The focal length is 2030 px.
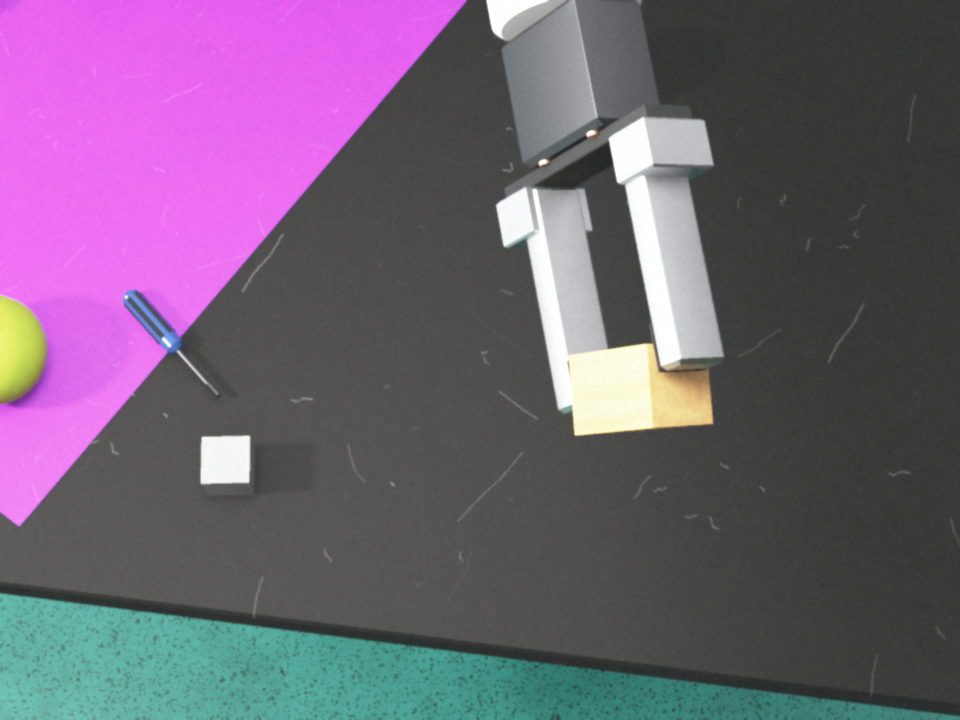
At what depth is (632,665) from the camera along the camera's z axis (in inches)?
44.96

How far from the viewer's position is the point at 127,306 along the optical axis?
1200 millimetres

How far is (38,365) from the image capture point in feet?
3.809

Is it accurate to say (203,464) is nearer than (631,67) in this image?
No

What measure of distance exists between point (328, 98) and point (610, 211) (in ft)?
0.616

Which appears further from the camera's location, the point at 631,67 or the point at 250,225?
the point at 250,225

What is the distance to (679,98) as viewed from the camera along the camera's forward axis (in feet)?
4.105

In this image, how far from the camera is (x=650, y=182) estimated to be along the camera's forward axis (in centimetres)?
78.5

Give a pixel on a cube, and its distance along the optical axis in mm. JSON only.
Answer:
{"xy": [228, 465], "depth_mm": 1150}

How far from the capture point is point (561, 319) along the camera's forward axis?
2.733 ft

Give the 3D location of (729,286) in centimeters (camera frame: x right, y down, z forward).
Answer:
(14.9, -4.4, 121.2)

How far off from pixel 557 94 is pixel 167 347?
43.9 centimetres

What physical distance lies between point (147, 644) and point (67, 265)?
86.1cm

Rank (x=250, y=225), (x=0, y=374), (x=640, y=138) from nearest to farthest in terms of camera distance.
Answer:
(x=640, y=138) < (x=0, y=374) < (x=250, y=225)

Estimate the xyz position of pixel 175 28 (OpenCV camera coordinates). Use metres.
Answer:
(-0.190, -0.207, 1.267)

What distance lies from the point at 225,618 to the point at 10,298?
0.725ft

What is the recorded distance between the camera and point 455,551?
1.162 m

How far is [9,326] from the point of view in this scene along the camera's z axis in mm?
1146
